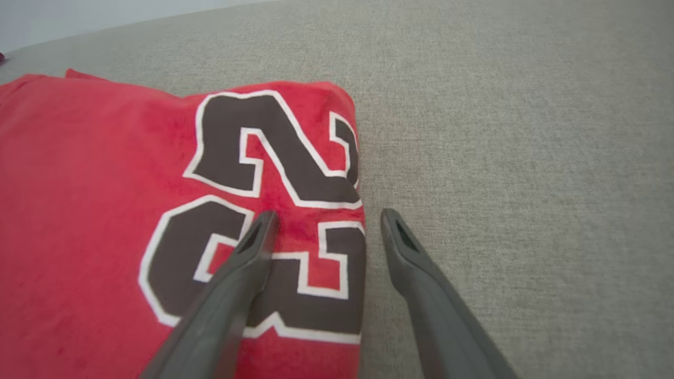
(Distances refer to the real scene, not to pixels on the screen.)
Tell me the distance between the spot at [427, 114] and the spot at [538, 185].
6.6 centimeters
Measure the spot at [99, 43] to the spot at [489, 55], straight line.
38.4 centimeters
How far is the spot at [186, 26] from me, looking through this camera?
27.1 centimeters
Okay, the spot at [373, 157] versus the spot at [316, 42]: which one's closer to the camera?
The spot at [373, 157]
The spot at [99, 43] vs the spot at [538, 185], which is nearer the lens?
The spot at [538, 185]
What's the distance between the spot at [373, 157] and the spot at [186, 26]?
26.5 centimeters
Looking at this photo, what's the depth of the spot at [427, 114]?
14.8 centimeters
